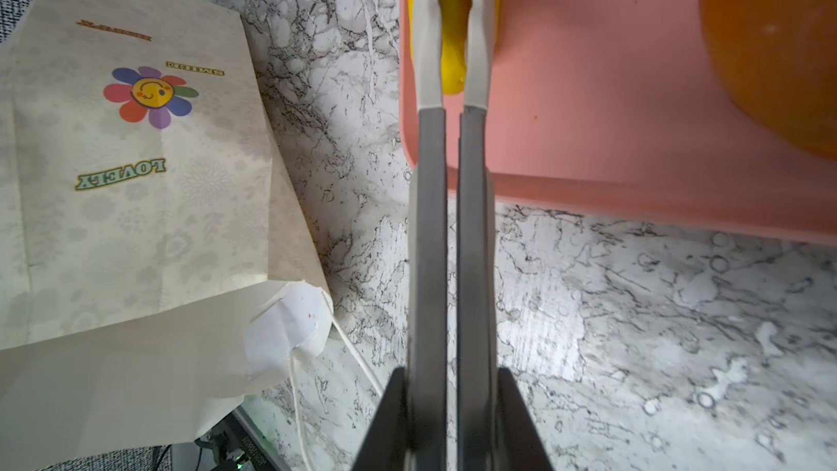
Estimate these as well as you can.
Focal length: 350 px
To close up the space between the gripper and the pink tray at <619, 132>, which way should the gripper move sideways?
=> right
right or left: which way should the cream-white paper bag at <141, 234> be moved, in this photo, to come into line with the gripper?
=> right
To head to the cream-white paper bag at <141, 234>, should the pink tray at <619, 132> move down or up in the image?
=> down
